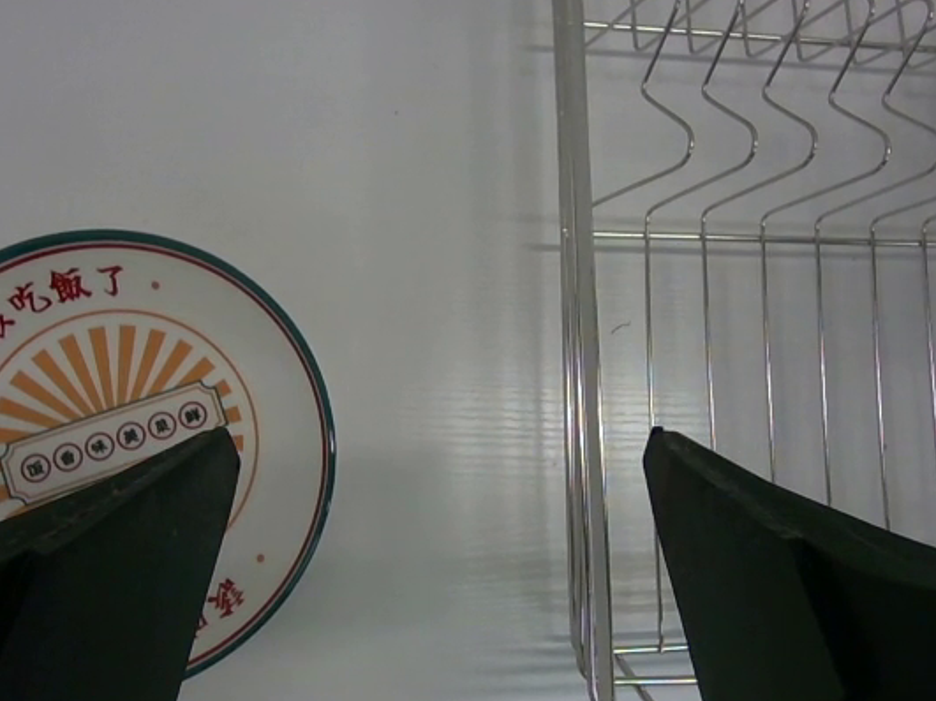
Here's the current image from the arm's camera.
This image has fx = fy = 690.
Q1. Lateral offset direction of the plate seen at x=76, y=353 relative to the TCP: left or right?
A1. left

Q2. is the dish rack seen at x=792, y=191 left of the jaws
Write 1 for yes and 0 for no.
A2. 0

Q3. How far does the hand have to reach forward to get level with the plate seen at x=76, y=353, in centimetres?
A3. 12.0cm

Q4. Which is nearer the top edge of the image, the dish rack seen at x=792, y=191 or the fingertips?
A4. the dish rack seen at x=792, y=191

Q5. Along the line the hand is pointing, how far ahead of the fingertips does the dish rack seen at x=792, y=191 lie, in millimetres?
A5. 226mm

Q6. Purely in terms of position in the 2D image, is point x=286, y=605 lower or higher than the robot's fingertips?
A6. lower

